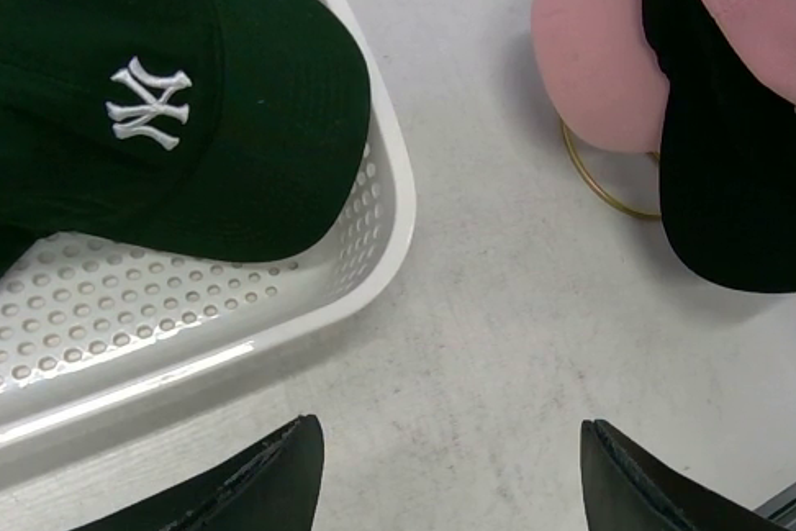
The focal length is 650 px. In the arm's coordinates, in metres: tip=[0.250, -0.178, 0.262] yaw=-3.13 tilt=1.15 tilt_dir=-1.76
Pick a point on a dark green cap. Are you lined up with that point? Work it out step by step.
Dark green cap: pixel (171, 104)
Where the gripper would land if lowered vertically: (293, 469)
Offset right in the image ≈ -0.078 m
Offset up in the image ≈ 0.145 m
Image right, in the arm's axes = (cos(yaw), sin(yaw)) = (cos(-3.13), sin(-3.13)) = (-1.000, -0.012)
Image up, in the arm's axes = (-sin(yaw), cos(yaw)) = (0.012, -1.000)
Move = offset right * image right + offset up * image up = -0.078 * (-1.000, -0.012) + 0.145 * (0.012, -1.000) = (0.080, -0.144) m
Goal = tip + move = (0.250, -0.178) + (0.080, -0.144) = (0.330, -0.322) m
Length of the move = sqrt(0.080^2 + (-0.144)^2) = 0.165 m
Lined up (within 0.02 m)? 0.165 >= 0.02, so no
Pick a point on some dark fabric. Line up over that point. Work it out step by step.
Dark fabric: pixel (749, 225)
Where the gripper would land if lowered vertically: (293, 469)
Offset right in the image ≈ 0.258 m
Offset up in the image ≈ 0.158 m
Image right, in the arm's axes = (cos(yaw), sin(yaw)) = (cos(-3.13), sin(-3.13)) = (-1.000, -0.012)
Image up, in the arm's axes = (-sin(yaw), cos(yaw)) = (0.012, -1.000)
Move = offset right * image right + offset up * image up = 0.258 * (-1.000, -0.012) + 0.158 * (0.012, -1.000) = (-0.256, -0.161) m
Goal = tip + move = (0.250, -0.178) + (-0.256, -0.161) = (-0.006, -0.339) m
Length of the move = sqrt((-0.256)^2 + (-0.161)^2) = 0.302 m
Lined up already (within 0.02 m)? 0.302 >= 0.02, so no
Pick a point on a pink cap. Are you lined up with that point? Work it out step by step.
Pink cap: pixel (603, 79)
Where the gripper would land if lowered vertically: (293, 469)
Offset right in the image ≈ 0.154 m
Offset up in the image ≈ 0.237 m
Image right, in the arm's axes = (cos(yaw), sin(yaw)) = (cos(-3.13), sin(-3.13)) = (-1.000, -0.012)
Image up, in the arm's axes = (-sin(yaw), cos(yaw)) = (0.012, -1.000)
Move = offset right * image right + offset up * image up = 0.154 * (-1.000, -0.012) + 0.237 * (0.012, -1.000) = (-0.151, -0.239) m
Goal = tip + move = (0.250, -0.178) + (-0.151, -0.239) = (0.099, -0.417) m
Length of the move = sqrt((-0.151)^2 + (-0.239)^2) = 0.283 m
Lined up (within 0.02 m)? 0.283 >= 0.02, so no
